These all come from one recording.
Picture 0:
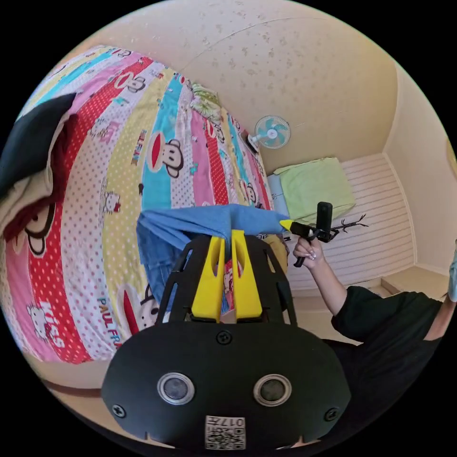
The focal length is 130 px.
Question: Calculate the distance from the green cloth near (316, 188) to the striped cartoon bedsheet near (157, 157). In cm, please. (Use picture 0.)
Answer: 220.2

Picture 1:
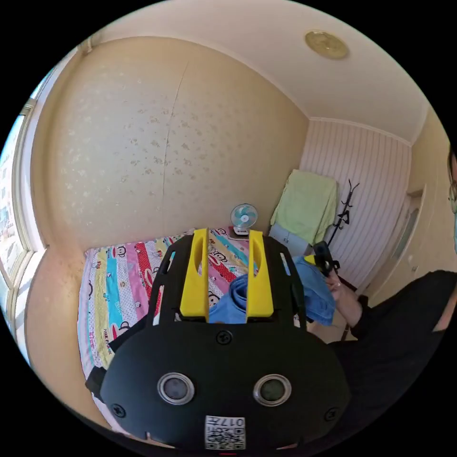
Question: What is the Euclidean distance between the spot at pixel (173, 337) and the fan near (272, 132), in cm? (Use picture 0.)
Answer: 152.0

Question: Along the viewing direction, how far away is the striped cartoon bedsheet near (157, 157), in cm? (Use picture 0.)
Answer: 39.1

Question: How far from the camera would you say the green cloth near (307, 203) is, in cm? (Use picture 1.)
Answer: 212.2

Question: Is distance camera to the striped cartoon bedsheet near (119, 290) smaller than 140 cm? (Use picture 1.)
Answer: yes

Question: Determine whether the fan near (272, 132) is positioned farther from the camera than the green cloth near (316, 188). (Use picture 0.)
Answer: no

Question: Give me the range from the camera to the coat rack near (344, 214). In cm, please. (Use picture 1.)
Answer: 185.1

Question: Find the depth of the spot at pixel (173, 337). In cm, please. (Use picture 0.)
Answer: 4.4

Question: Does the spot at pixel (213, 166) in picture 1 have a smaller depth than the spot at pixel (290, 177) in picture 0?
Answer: yes

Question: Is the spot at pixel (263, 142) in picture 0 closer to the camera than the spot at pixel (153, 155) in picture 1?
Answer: no

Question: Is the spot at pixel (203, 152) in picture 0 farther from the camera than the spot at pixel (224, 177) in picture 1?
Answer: no

